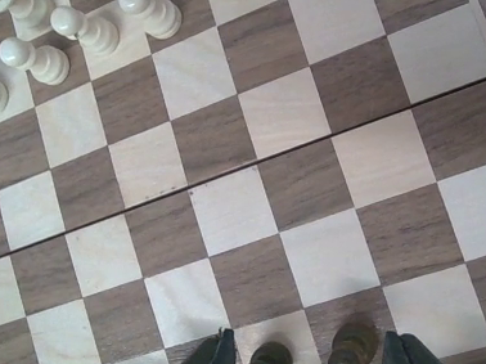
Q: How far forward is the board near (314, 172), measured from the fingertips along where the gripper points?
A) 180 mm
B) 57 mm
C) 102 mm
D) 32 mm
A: C
